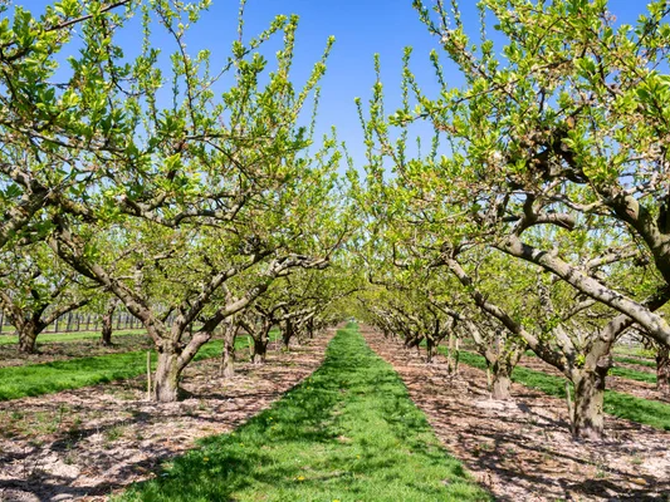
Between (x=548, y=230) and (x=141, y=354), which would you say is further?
(x=141, y=354)

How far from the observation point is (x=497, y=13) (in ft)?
19.5

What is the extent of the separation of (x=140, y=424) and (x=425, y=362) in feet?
84.6

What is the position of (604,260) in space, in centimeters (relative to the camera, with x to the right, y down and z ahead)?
(594, 21, 973)

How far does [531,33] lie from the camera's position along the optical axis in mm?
5799

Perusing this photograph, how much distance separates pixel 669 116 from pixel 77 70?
6.24 m

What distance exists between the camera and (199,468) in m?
8.46

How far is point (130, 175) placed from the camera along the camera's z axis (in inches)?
227

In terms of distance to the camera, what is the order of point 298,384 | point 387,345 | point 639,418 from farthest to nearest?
point 387,345 → point 298,384 → point 639,418

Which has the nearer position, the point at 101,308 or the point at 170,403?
the point at 170,403

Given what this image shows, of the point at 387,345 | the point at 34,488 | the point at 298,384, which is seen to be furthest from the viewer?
the point at 387,345

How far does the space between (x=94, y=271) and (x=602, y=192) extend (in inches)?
466

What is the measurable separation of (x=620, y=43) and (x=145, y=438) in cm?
1166

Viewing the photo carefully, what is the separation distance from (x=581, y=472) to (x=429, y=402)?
821cm

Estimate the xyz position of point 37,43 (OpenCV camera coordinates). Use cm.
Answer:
(-275, -192, 413)

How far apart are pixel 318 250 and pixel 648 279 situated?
35.0 ft

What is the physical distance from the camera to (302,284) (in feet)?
97.6

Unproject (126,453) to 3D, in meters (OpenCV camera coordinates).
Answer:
(-4.35, 4.23, 9.29)

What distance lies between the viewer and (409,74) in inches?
359

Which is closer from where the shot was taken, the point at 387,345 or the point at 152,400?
the point at 152,400

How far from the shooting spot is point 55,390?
16.8 meters

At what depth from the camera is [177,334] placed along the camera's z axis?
1480 cm

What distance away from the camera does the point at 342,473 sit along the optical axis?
8.72 meters
